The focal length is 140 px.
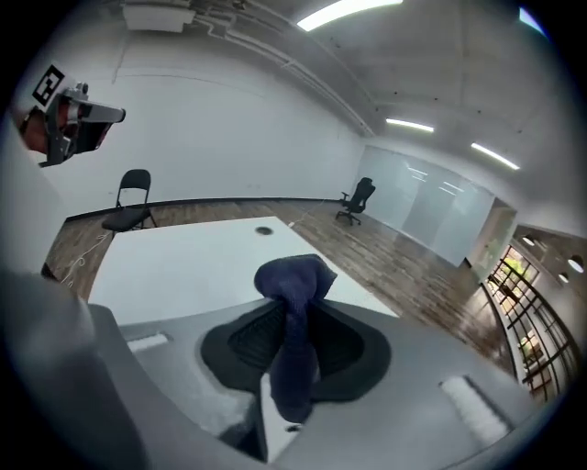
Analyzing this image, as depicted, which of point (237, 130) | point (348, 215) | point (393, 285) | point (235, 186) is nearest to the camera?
point (393, 285)

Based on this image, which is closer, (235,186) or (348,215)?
(235,186)

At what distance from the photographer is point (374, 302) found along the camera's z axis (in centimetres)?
28.4

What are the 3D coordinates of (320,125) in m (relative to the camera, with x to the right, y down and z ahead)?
(0.534, -2.513, 2.751)

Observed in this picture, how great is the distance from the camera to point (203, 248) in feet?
1.012

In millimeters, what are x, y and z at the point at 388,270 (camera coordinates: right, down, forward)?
(1263, 536, 1686)

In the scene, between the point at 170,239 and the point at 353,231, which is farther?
the point at 353,231

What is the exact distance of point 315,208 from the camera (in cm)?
333.7

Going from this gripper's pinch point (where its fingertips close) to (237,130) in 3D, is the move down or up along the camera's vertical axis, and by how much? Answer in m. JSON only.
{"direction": "up", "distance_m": 1.769}

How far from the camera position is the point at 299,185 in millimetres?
3330

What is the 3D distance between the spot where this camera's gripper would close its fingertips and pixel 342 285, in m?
0.261

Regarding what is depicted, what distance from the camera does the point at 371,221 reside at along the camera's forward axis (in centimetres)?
358.0

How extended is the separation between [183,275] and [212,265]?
0.064 meters

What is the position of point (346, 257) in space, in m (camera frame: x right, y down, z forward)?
(0.646, 0.341, 1.765)

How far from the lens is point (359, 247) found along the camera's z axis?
210.1 cm

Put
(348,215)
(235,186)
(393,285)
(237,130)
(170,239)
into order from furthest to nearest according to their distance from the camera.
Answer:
(348,215), (235,186), (237,130), (393,285), (170,239)

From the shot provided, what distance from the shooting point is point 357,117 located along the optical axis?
2652 mm

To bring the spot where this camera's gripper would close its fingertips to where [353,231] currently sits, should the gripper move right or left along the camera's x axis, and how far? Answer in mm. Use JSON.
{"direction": "right", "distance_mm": 1111}

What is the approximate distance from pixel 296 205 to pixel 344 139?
240.6 cm

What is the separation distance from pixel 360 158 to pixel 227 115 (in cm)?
398.8

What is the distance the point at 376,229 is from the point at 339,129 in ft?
9.139

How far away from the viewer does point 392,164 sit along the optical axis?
3335 millimetres

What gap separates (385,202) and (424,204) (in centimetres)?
109.9

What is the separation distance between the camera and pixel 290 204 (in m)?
3.159

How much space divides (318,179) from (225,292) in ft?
12.342

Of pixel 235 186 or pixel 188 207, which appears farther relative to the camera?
pixel 235 186

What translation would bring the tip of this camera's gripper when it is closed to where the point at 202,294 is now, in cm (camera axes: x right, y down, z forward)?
(-16.7, 6.0, 10.2)
